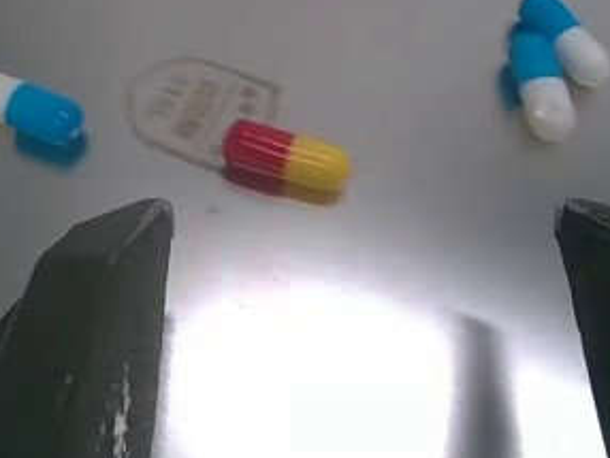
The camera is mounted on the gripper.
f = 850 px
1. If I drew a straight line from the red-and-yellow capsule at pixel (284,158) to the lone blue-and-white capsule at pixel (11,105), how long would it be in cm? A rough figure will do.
Roughly 4cm
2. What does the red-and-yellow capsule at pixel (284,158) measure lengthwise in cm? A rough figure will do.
Roughly 2cm
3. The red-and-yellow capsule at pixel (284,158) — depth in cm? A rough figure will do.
Roughly 13cm
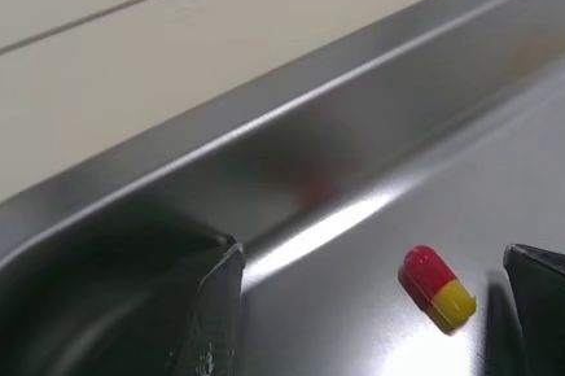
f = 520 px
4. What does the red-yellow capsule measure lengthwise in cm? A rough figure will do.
Roughly 2cm
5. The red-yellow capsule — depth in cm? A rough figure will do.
Roughly 11cm
